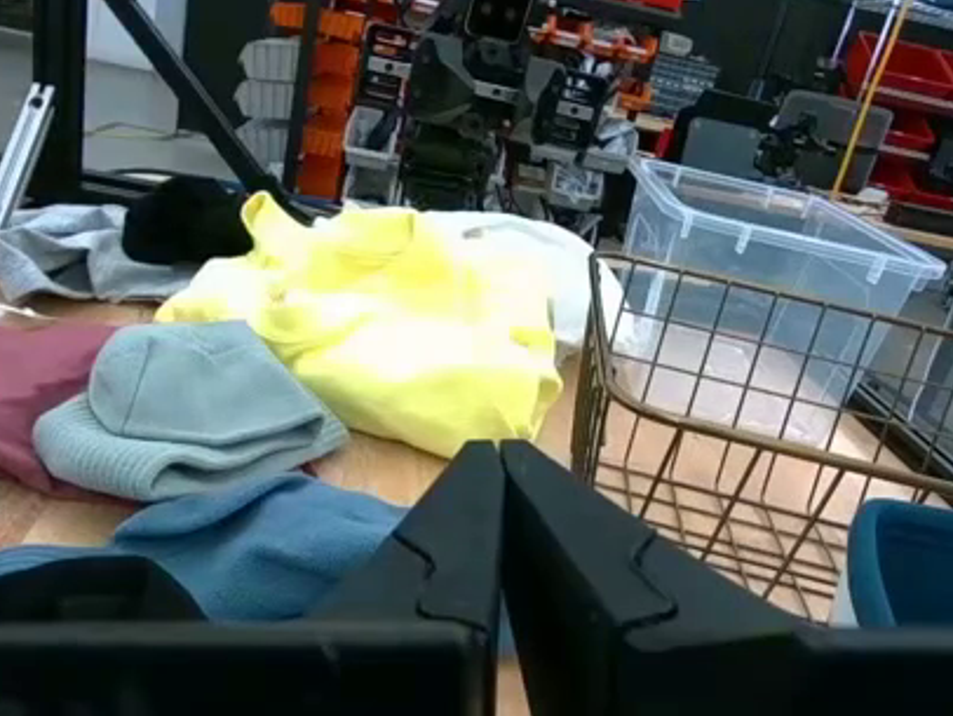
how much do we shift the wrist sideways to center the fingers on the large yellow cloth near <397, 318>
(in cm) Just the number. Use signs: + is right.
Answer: -2.4
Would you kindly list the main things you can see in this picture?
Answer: I can see several pieces of folded or crumpled fabric, a wire basket, a clear plastic tub, a blue container, black gripper jaws, and shelves with bins in the background.
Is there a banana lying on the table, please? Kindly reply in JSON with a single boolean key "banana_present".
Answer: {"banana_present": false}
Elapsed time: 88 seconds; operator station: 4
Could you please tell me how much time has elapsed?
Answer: The elapsed time is 88 seconds.
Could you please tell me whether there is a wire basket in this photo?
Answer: Yes, there is a wire basket on the right side.
